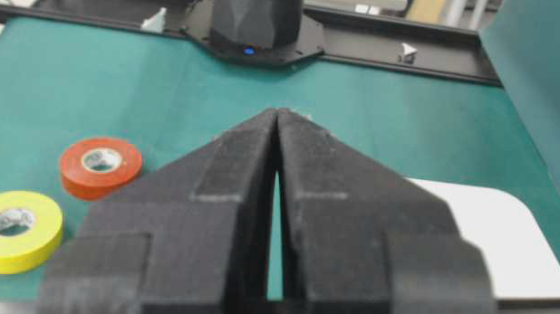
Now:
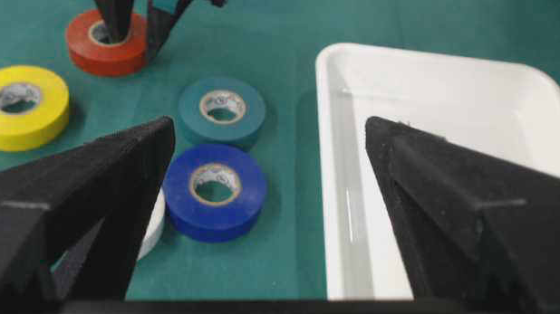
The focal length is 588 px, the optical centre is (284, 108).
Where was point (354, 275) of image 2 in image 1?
out of view
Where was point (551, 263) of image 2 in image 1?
on the gripper
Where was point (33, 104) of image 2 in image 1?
[27, 228]
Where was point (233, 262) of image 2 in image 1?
out of view
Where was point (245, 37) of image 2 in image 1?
hidden
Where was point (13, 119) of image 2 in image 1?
[6, 242]
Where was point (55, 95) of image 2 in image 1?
[49, 218]
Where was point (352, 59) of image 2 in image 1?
hidden
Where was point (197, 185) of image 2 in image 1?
hidden
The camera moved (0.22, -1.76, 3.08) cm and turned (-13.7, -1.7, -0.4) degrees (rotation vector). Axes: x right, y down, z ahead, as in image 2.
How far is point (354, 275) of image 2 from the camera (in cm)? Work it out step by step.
Same point in image 1: out of view, so can't triangulate
Depth ≈ 40.2 cm
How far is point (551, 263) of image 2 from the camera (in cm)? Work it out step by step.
Same point in image 1: it moves with the camera, so can't triangulate
Depth ≈ 7.8 cm
